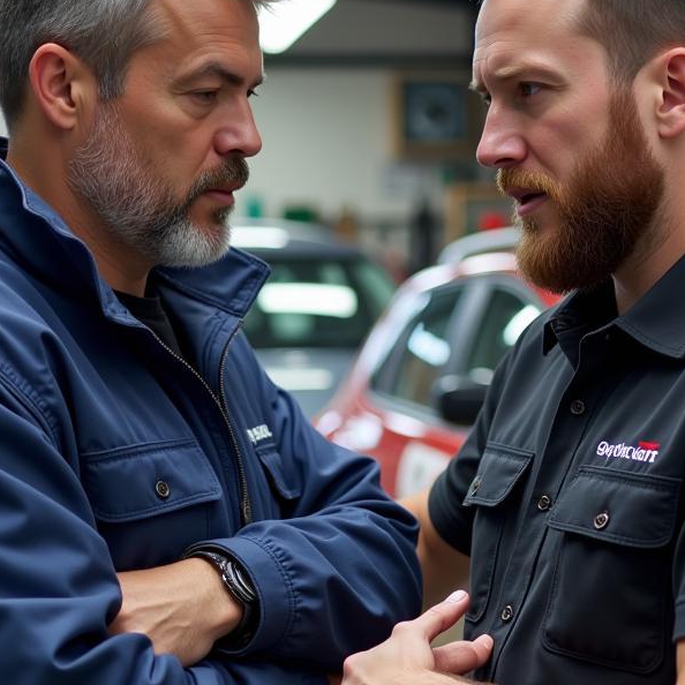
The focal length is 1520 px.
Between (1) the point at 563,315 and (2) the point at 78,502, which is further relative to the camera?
(1) the point at 563,315

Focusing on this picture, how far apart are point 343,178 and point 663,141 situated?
16.3 metres

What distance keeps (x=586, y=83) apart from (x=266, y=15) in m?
0.48

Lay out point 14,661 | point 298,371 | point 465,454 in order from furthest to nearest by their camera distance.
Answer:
1. point 298,371
2. point 465,454
3. point 14,661

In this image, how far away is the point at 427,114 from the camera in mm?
17996

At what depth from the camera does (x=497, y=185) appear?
1.89 metres

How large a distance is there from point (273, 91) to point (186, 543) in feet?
53.4

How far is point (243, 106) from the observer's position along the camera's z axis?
1.83m

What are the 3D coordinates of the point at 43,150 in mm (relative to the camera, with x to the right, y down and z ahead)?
(-350, -224, 1793)

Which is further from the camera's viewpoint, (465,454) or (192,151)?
(465,454)

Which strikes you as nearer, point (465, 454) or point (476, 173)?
point (465, 454)

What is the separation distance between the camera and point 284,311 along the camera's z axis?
25.4 feet

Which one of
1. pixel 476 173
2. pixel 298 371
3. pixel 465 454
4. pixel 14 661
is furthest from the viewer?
pixel 476 173

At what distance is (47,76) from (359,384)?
11.9 feet

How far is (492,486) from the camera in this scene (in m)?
1.86

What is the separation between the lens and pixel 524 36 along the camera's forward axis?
174 centimetres

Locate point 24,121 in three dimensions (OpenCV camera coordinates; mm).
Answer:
(-372, -258, 1798)

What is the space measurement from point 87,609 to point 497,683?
0.50 meters

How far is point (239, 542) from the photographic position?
169cm

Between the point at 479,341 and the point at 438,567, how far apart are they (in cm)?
263

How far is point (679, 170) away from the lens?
1696mm

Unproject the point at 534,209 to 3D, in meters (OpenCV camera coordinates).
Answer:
(0.22, -0.15, 1.76)

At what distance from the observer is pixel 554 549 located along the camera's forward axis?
64.8 inches
